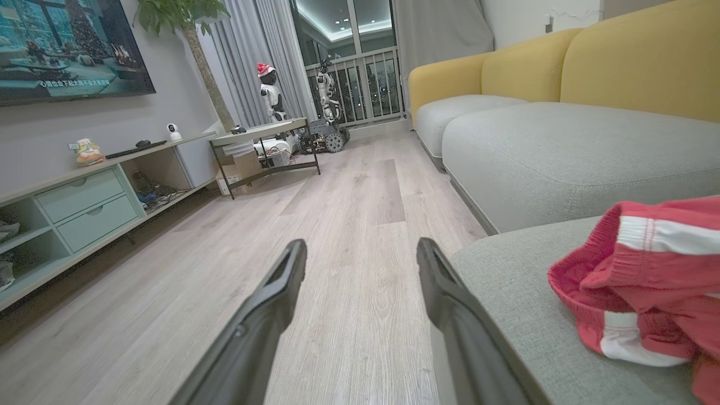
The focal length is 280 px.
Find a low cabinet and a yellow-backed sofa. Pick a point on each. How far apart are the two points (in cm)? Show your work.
Low cabinet: at (84, 197), depth ≈ 135.9 cm
Yellow-backed sofa: at (562, 73), depth ≈ 142.7 cm
Offset across the image ≈ 249.4 cm
Depth offset = 142.7 - 135.9 = 6.8 cm
Total distance = √(offset across the image² + depth offset²) = √(249.4² + 6.8²) = 249.5 cm
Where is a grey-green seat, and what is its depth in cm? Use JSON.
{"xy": [522, 304], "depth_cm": 27.3}
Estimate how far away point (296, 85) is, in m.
3.599
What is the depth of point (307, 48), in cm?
367.6
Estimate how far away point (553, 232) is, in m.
0.368
